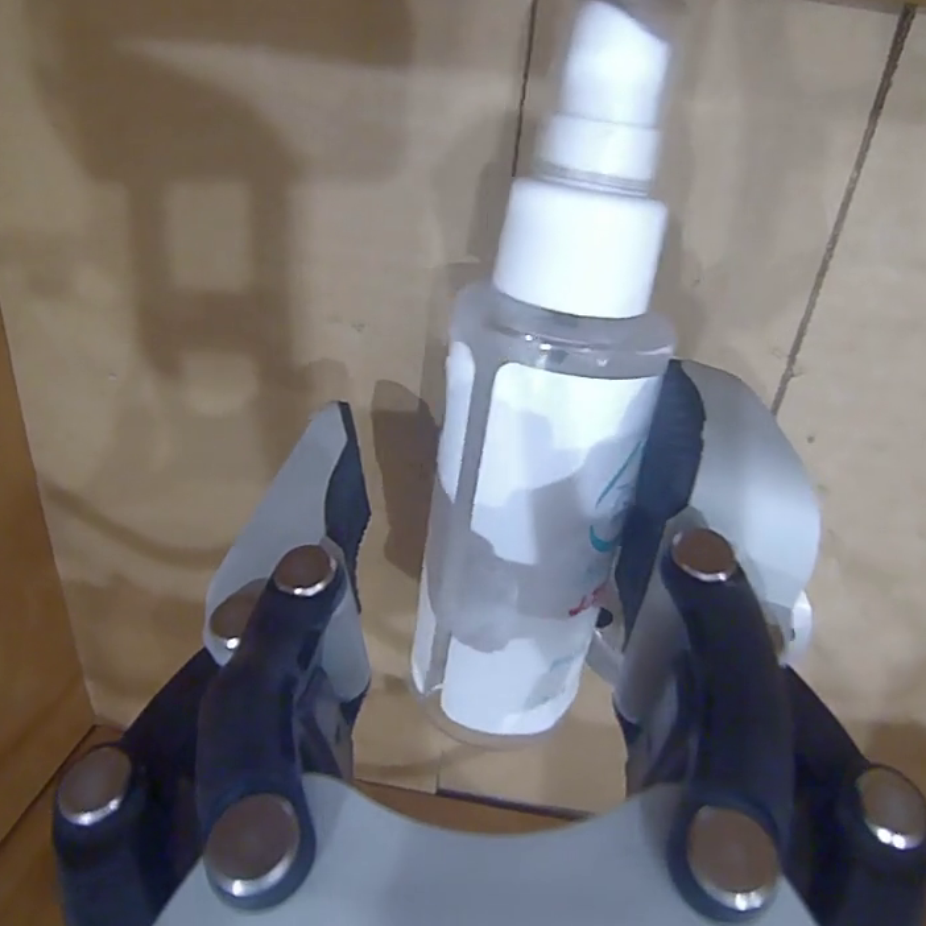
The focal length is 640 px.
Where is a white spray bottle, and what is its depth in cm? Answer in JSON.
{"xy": [557, 351], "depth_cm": 9.8}
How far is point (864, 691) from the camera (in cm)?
16.3
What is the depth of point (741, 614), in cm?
7.9
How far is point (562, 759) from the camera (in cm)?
18.8
